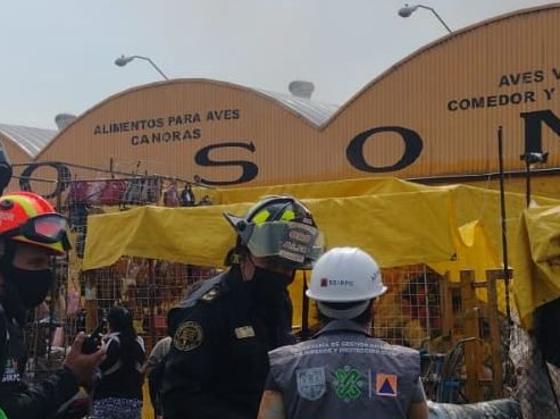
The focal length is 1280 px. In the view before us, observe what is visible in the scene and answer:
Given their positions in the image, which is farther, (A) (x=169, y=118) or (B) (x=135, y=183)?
(A) (x=169, y=118)

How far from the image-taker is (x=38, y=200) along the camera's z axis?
15.3 feet

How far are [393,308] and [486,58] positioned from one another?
14258 millimetres

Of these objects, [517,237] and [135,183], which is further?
[135,183]

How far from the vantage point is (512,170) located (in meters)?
26.0

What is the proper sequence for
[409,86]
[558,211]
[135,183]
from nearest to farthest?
1. [558,211]
2. [135,183]
3. [409,86]

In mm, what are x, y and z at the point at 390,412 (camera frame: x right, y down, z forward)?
(360, 664, 4151)

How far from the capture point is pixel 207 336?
4835 mm

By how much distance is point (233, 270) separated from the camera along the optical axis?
16.5 ft

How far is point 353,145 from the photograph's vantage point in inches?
1090

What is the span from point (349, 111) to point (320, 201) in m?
16.3

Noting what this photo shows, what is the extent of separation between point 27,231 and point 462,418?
6229 mm

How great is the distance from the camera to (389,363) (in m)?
4.20

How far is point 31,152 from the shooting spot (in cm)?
3805

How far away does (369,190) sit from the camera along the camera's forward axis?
1369 cm

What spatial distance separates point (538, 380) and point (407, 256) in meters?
1.87

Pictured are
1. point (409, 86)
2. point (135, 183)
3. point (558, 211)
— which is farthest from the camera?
point (409, 86)

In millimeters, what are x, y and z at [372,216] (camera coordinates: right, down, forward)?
(813, 60, 11256)

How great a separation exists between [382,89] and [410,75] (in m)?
0.77

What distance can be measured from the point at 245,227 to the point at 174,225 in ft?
24.5

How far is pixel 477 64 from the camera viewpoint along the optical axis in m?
25.8

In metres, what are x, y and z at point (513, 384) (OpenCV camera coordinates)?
(2.15, 1.61, 11.63)

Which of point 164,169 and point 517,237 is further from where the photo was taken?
point 164,169
